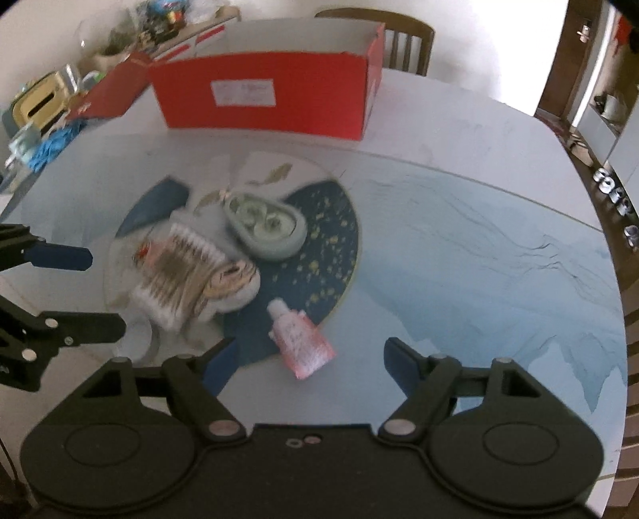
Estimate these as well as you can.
### In the real world, how wide is the pink tube located at [300, 339] (centimeters)? Tell me briefly.
The pink tube located at [300, 339]: about 2.6 centimetres.

### Which sits closer to the camera, the pink tube located at [300, 339] or the wooden chair located at [403, 36], in this frame? Answer in a sentence.
The nearer one is the pink tube.

### Please tell me how long the pink tube located at [300, 339] is. In centimeters, please. Tell me briefly.
Roughly 5.2 centimetres.

